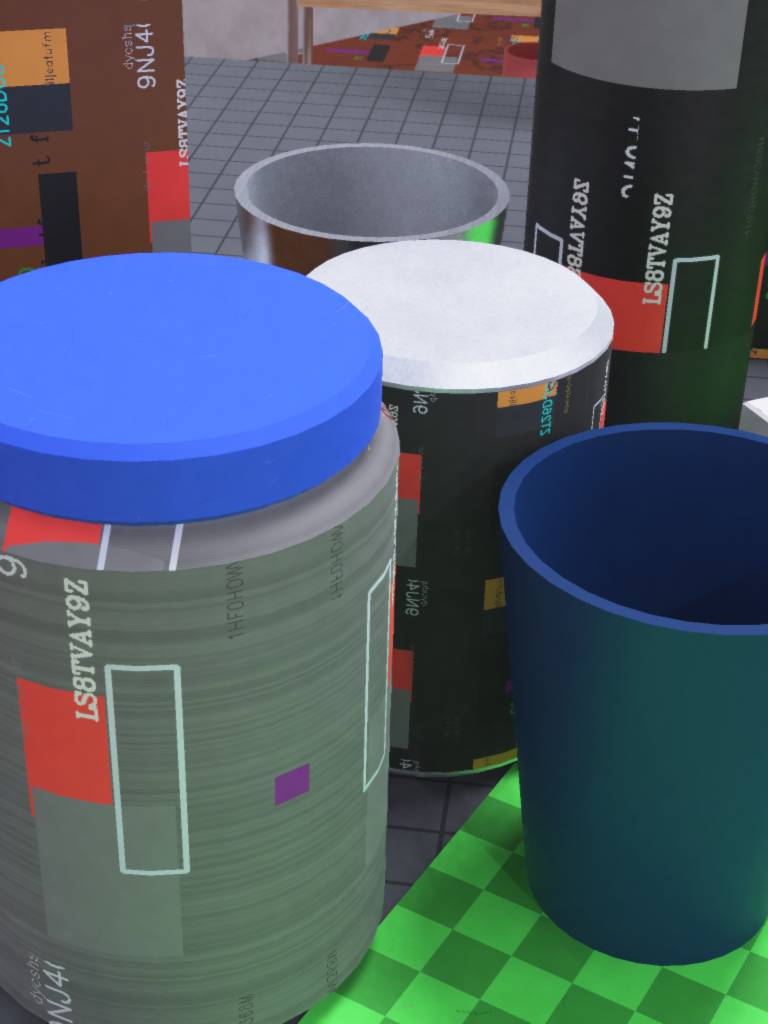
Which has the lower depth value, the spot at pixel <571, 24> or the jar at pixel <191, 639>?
The jar at pixel <191, 639>
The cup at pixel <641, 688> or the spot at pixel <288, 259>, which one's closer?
The cup at pixel <641, 688>
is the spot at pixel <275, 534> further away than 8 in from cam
Yes
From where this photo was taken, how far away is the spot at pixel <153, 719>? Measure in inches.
Approx. 11 in
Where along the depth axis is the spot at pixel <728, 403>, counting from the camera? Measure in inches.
Approx. 21 in
